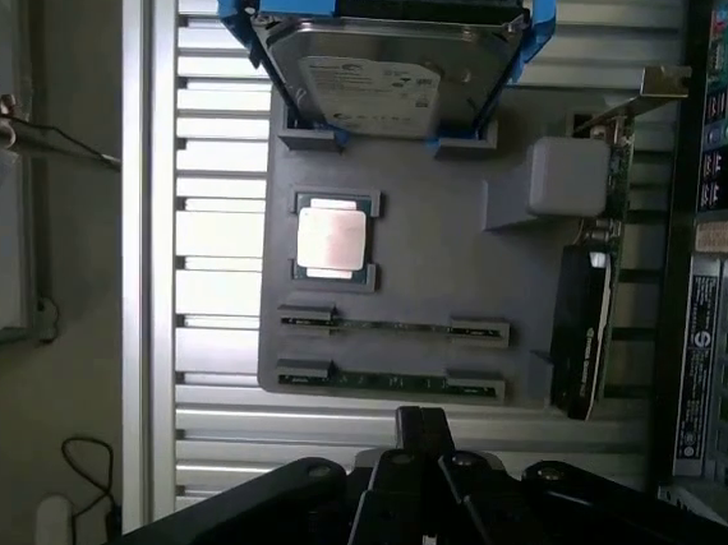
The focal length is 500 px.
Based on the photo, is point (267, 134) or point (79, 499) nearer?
point (267, 134)

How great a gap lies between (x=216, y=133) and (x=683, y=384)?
346 mm

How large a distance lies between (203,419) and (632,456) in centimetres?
29.6

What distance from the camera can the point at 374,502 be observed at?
8.6cm

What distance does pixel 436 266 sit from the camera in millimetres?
326

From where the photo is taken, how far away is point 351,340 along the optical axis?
0.332 metres

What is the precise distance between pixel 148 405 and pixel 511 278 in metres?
0.266

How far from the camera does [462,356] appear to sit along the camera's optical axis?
327 mm

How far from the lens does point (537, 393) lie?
1.014 feet

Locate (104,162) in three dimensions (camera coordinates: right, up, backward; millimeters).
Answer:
(-350, 148, -685)

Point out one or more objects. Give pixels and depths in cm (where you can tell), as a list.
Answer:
- cable [54,129]
- processor chip [331,239]: 31.5 cm
- broader green expansion card [590,317]: 25.1 cm
- grey holder tray [480,295]: 32.5 cm

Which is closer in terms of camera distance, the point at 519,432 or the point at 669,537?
the point at 669,537

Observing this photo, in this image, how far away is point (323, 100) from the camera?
10.15 inches

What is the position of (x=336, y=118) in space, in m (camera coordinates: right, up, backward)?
(-0.015, 0.088, -0.287)

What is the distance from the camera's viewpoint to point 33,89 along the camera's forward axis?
121.9cm

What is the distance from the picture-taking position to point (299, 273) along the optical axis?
0.321 metres

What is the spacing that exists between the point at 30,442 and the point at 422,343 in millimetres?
1350

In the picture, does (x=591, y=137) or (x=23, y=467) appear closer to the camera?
(x=591, y=137)
